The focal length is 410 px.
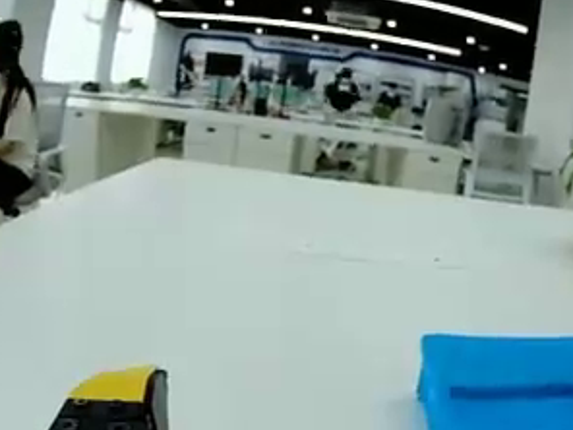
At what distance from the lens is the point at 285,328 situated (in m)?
0.400

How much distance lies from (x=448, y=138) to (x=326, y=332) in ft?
10.576

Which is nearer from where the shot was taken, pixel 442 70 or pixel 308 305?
pixel 308 305

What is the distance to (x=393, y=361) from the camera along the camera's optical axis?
1.159 feet

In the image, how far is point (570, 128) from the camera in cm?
255.4

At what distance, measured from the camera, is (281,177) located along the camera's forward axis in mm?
1126

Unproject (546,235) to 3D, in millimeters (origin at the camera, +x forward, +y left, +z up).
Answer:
(795, -588, -58)

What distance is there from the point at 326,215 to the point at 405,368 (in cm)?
48.2

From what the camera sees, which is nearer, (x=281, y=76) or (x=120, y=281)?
(x=120, y=281)

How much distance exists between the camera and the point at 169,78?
5.468m

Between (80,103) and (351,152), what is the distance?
287.9 cm

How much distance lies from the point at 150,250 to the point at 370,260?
320mm

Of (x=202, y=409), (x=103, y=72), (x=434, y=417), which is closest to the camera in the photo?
(x=434, y=417)

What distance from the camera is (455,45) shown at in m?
4.382

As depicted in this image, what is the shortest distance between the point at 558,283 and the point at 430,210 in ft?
1.440

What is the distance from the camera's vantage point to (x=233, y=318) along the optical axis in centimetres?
40.9

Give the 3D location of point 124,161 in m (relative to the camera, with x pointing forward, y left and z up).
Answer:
(3.261, 1.393, 0.410)

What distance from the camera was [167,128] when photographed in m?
3.877

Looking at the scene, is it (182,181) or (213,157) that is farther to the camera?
(213,157)

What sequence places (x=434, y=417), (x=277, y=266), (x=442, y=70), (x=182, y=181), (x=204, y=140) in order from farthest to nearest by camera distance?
1. (x=442, y=70)
2. (x=204, y=140)
3. (x=182, y=181)
4. (x=277, y=266)
5. (x=434, y=417)

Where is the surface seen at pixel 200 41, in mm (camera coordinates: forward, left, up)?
(5274, 1311, 2339)

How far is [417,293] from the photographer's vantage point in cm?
49.7

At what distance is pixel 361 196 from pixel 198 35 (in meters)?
5.107
